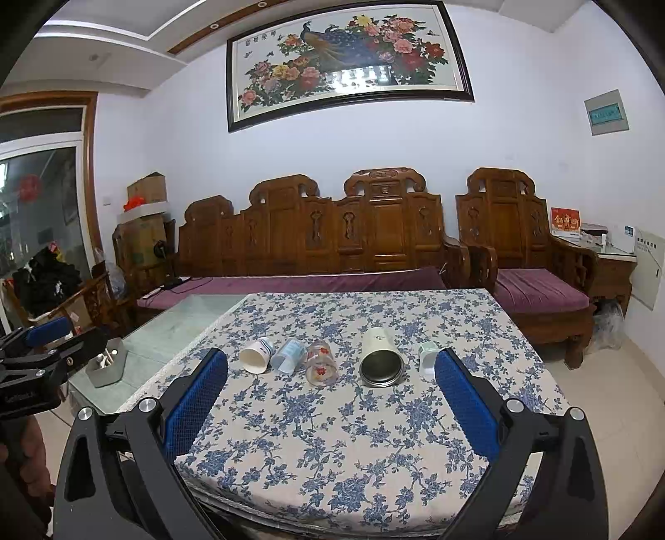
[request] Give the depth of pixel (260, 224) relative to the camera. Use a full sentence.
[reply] Along the camera's viewing axis, pixel (260, 224) is 5.8 feet out.
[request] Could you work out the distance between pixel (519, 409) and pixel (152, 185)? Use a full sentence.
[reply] The real-world distance between pixel (519, 409) and pixel (152, 185) is approximately 8.5 feet.
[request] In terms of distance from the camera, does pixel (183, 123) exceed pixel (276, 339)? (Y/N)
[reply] Y
